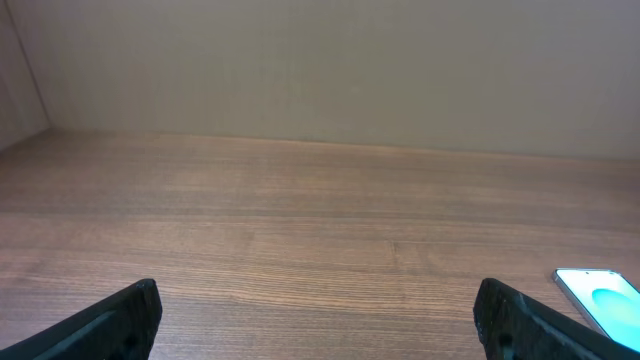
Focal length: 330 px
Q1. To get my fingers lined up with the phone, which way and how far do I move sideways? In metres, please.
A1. right 0.280 m

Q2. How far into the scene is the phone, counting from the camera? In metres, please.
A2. 0.323 m

